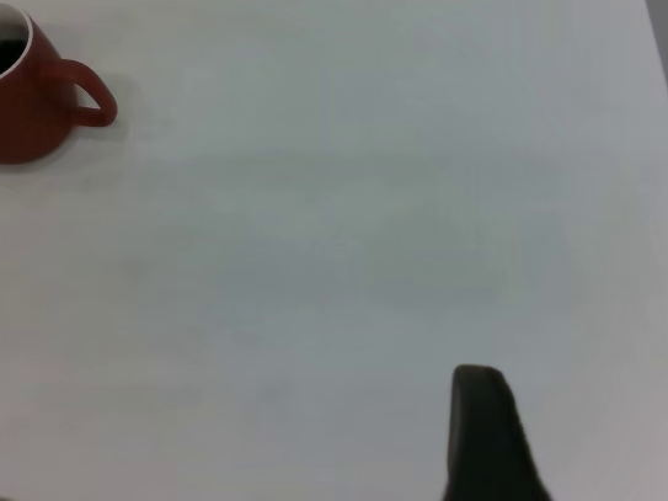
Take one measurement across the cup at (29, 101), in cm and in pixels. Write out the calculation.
Physical span ≈ 10.8 cm
Edge pixels: (29, 16), (29, 161)
Span in the image = 161 − 16 = 145 px
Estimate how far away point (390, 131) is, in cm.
58.5
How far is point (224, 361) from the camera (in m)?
0.494
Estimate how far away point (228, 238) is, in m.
0.538
